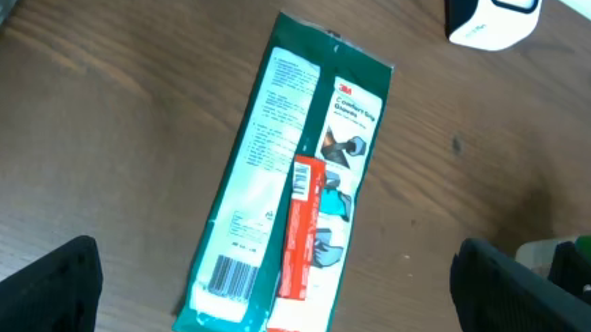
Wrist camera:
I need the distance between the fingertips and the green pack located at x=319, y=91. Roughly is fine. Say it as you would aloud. three hundred forty-three millimetres
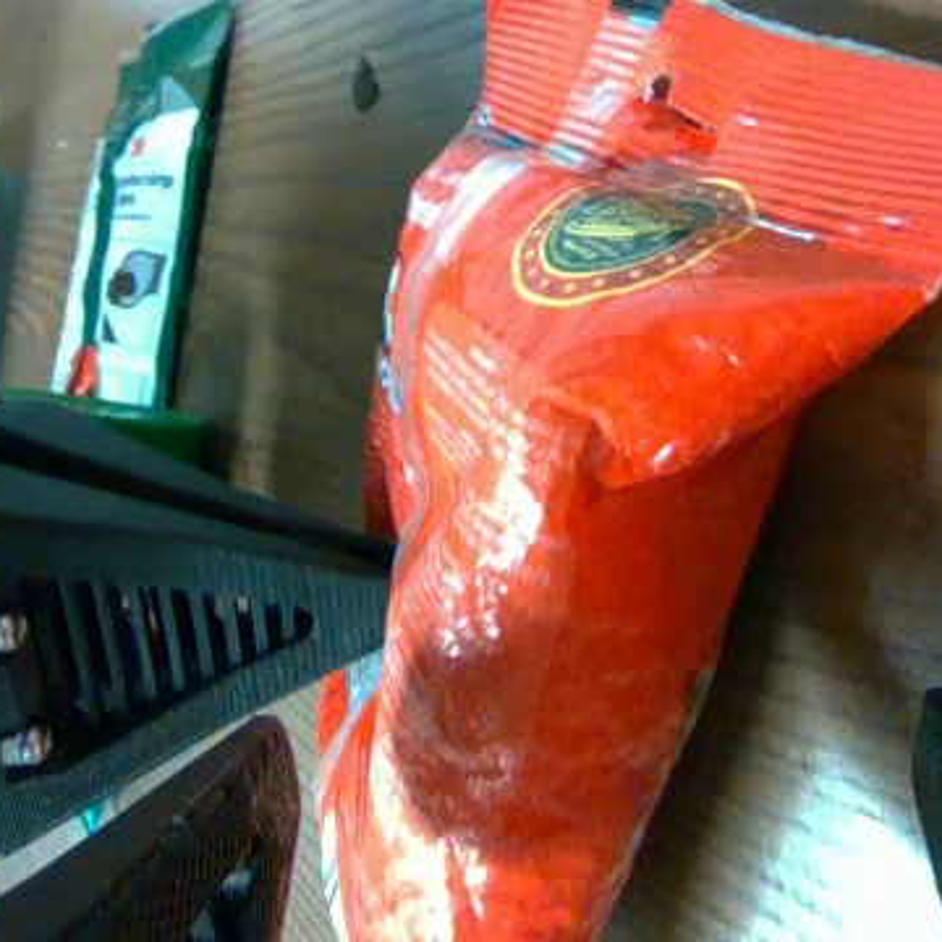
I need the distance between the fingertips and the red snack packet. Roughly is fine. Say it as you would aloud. seventy millimetres
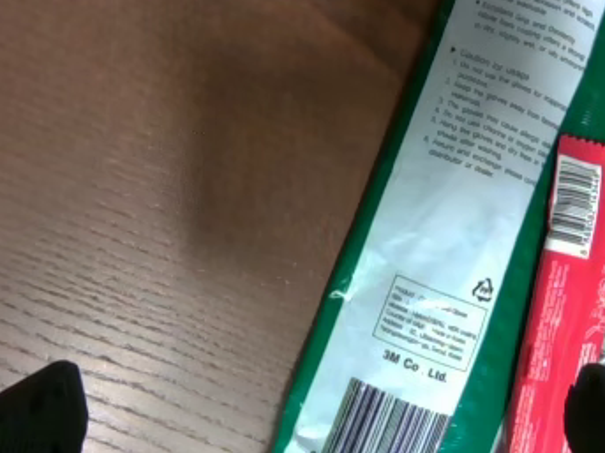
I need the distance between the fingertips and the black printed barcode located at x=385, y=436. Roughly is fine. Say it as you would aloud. one hundred ten millimetres
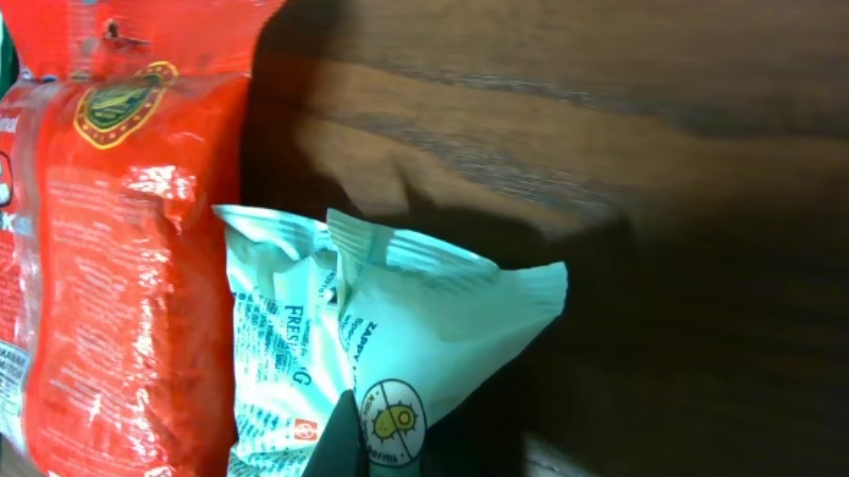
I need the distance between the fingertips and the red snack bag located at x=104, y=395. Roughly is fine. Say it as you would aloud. seventy-five millimetres
